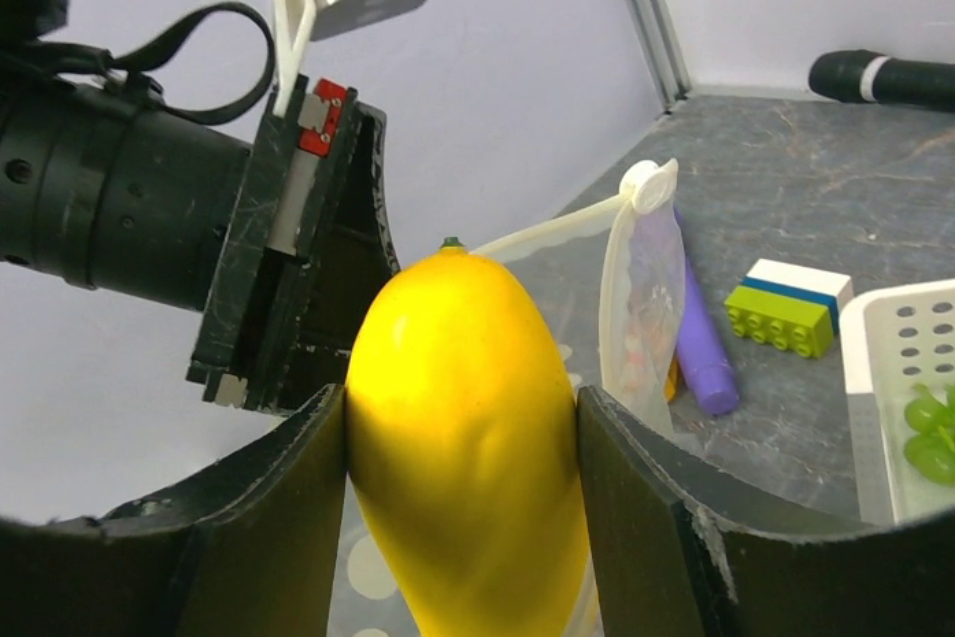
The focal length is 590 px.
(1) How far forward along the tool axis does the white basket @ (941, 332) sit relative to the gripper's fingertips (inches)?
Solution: ~4.4 inches.
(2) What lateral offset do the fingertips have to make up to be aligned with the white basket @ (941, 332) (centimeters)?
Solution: Right: 24.6 centimeters.
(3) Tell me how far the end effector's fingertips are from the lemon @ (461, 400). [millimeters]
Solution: ~22 millimeters.
